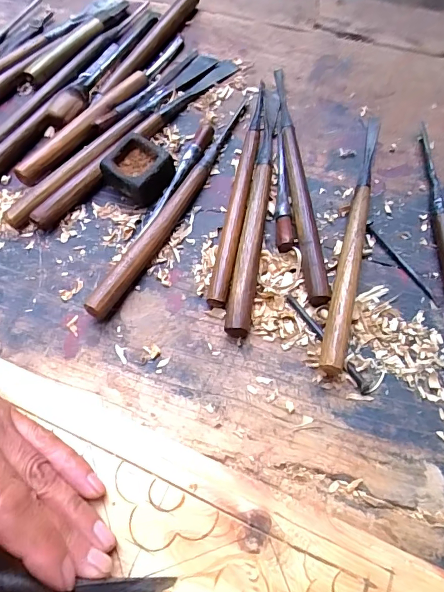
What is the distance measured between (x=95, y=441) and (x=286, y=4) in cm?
48.6

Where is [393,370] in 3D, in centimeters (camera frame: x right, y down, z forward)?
(12.0, 5.2, 29.8)

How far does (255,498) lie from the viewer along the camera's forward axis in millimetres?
242

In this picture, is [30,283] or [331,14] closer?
[30,283]

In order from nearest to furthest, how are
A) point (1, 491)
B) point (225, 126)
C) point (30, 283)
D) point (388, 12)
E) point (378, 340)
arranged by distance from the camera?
point (1, 491)
point (378, 340)
point (30, 283)
point (225, 126)
point (388, 12)

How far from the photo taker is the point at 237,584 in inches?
8.81

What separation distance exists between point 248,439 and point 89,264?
0.613 ft

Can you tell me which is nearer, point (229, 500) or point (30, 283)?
point (229, 500)

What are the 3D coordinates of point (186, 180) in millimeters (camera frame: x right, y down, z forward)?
(-31, -99, 365)

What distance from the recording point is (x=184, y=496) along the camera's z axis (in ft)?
0.801

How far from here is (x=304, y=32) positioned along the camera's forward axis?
1.479ft

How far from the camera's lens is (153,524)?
0.237 metres

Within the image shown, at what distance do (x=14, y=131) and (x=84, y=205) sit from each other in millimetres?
109

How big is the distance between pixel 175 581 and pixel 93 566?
4.6 centimetres

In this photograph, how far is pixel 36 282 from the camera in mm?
346

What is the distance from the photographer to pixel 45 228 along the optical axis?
365 mm

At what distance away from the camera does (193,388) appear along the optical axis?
0.300m

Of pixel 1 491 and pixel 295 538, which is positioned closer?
pixel 1 491

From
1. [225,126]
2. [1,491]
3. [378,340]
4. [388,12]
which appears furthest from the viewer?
[388,12]

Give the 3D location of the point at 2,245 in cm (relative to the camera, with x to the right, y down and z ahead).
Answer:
(-18.7, -4.3, 36.3)

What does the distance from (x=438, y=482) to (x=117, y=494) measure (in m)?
0.197

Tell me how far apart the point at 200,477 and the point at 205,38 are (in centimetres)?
43.8

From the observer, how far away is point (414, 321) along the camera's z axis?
0.312 metres
